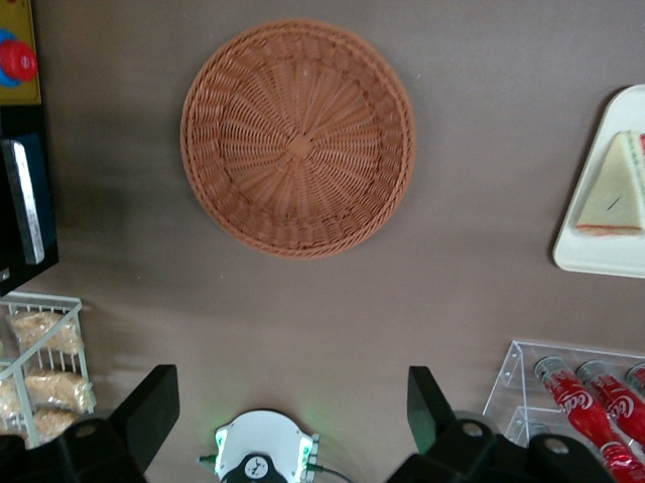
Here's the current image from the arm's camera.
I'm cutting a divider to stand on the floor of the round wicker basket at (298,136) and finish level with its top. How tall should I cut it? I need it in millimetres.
44

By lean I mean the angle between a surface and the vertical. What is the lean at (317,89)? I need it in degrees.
88

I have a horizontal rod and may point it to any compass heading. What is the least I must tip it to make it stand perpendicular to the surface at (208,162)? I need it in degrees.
36

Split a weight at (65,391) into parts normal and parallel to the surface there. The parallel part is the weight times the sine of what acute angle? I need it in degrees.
10

